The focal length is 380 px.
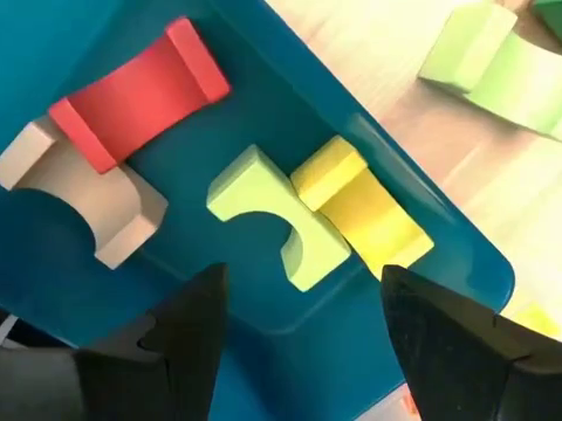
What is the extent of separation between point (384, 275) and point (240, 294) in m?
0.118

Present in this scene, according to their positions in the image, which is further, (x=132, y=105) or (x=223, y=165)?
(x=223, y=165)

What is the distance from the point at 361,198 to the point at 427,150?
4.7 centimetres

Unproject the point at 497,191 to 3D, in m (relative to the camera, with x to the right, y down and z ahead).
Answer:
(0.111, -0.010, 0.200)

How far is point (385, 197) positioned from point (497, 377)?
11.2 centimetres

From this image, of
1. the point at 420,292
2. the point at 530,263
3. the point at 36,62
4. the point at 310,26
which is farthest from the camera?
the point at 530,263

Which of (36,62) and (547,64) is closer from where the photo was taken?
(36,62)

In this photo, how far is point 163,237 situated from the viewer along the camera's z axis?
18.6 cm

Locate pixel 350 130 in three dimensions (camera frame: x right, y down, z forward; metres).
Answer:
(0.028, -0.033, 0.156)

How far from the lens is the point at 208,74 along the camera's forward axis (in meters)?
0.133

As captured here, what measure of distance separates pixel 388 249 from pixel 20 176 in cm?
15.1

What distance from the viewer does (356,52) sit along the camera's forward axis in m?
0.164

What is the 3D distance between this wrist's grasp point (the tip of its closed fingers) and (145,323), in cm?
5.1

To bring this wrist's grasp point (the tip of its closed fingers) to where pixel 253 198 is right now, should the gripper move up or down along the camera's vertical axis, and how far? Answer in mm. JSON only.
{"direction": "up", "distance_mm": 25}

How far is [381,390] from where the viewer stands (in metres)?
0.158

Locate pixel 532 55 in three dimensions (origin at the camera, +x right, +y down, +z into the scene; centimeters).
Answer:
(10.2, -6.3, 15.9)

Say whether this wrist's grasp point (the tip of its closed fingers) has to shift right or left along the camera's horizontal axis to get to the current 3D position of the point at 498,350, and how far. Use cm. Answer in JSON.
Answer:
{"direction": "right", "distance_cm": 3.0}

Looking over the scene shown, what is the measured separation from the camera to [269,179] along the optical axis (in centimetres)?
15.0

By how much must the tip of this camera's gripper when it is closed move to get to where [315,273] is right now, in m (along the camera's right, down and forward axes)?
(0.011, 0.008, 0.061)

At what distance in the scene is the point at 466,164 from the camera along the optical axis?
0.192 meters

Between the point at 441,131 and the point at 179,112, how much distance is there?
0.122 meters

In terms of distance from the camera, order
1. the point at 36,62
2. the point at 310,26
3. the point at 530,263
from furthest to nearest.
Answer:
1. the point at 530,263
2. the point at 310,26
3. the point at 36,62

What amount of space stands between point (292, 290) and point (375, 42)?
0.129 metres

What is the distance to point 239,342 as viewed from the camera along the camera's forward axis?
200 millimetres

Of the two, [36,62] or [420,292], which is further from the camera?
[36,62]

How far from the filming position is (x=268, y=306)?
211 millimetres

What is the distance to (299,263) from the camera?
0.171m
